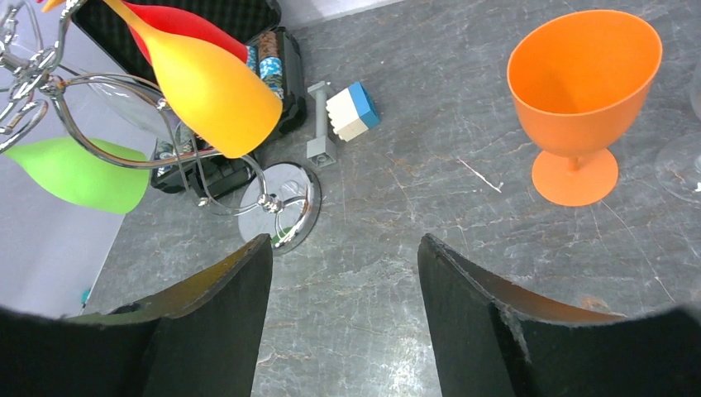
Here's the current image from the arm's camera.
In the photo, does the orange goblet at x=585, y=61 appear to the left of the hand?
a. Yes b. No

b

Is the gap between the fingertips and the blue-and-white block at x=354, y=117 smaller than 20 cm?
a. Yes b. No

b

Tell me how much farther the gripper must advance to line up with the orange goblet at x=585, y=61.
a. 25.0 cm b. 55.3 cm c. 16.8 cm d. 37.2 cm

c

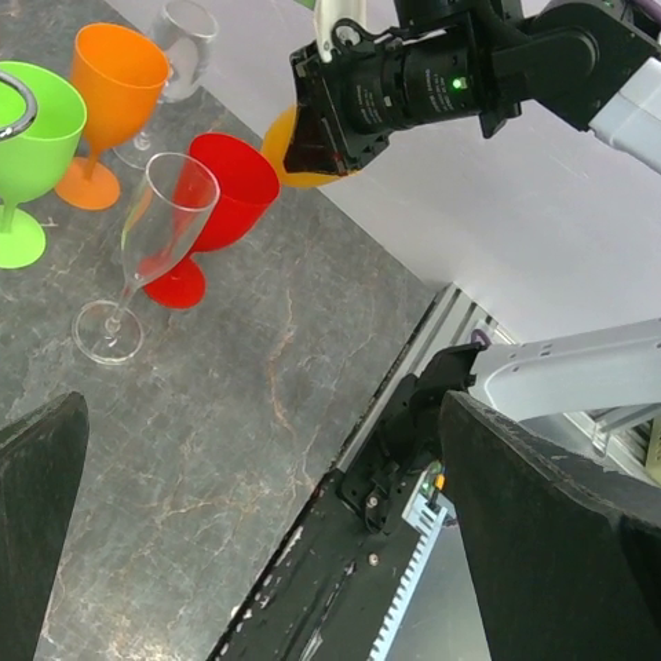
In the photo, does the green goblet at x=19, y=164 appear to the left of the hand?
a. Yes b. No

a

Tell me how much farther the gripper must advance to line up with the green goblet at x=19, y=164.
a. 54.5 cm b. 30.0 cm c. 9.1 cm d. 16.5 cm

b

